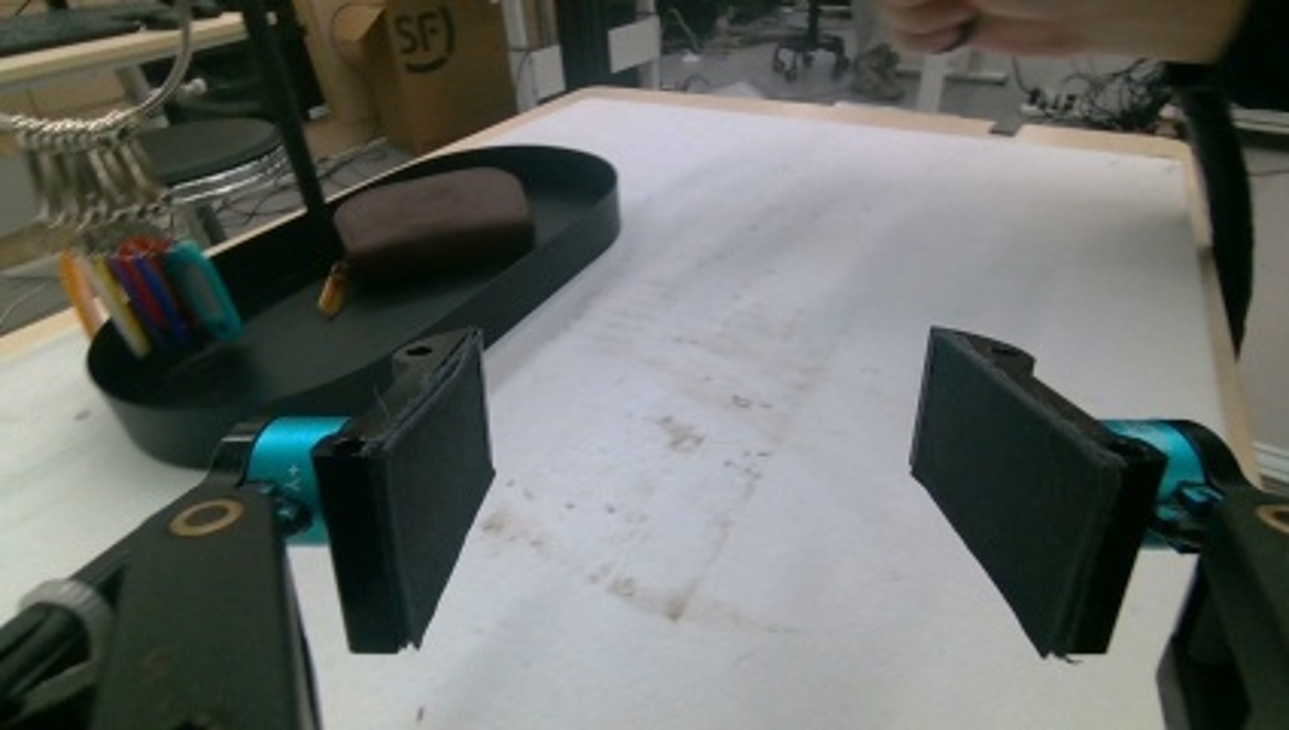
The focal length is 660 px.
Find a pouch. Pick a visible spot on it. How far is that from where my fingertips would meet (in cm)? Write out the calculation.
Where the fingertips would meet: pixel (701, 408), depth ≈ 11.4 cm
Pouch: pixel (433, 220), depth ≈ 36.4 cm
Forward = object depth - fingertip depth = 36.4 - 11.4 = 25.0 cm
Right of the fingertips ≈ -12.6 cm
Down from the fingertips ≈ -8.7 cm
Straight-line distance = √(forward² + right² + down²) = √(25.0² + (-12.6)² + (-8.7)²) = 29.3 cm
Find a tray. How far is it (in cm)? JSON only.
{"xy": [503, 287], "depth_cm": 30.8}
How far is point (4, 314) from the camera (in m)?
1.672
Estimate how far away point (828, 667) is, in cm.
17.6
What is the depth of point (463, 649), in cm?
18.6
